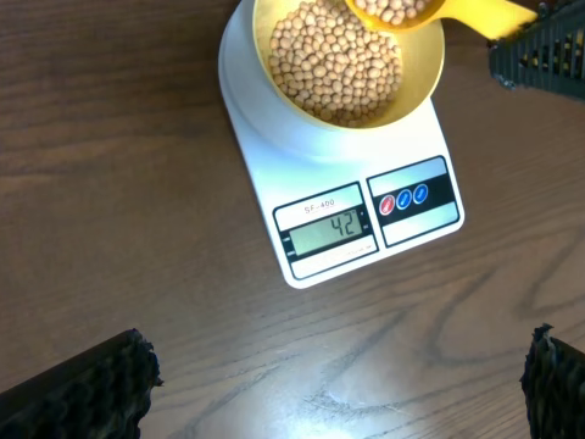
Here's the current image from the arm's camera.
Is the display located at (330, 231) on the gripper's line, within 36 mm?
no

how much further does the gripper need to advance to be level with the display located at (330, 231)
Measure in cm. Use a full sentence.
Along where the gripper points, the separation between its tips and the display located at (330, 231) is 18.7 cm.

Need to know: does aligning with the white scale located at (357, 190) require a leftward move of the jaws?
no

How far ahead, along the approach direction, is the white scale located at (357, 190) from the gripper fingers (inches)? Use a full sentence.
In the pointing direction, the distance still to close between the jaws and the white scale located at (357, 190) is 8.0 in.

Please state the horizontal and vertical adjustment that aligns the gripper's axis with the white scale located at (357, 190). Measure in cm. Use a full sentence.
In the end effector's frame, pointing the fingers straight at the white scale located at (357, 190) calls for a shift of 1.1 cm to the right and 3.8 cm down.

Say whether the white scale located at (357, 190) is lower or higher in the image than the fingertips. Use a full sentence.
In the image, the white scale located at (357, 190) appears higher than the fingertips.

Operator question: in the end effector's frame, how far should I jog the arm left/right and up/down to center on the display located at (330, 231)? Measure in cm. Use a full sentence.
To line the gripper up with the display located at (330, 231) in its own frame, it should move 0.9 cm to the left and 6.3 cm down.

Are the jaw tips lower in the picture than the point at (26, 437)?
No.

